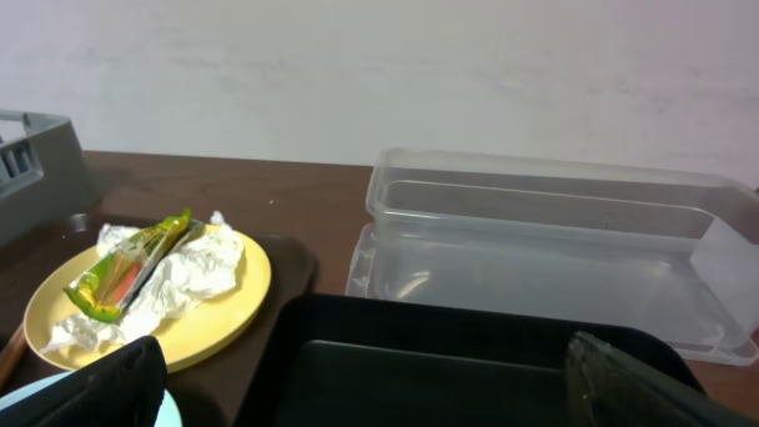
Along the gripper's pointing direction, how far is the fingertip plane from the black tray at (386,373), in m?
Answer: about 0.149 meters
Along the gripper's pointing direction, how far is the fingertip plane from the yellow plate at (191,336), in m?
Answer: about 0.174 meters
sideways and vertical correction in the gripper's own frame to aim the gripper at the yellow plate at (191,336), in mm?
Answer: 128 millimeters to the left / 138 millimeters down
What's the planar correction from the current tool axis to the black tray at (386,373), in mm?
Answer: 21 millimeters to the right / 149 millimeters down
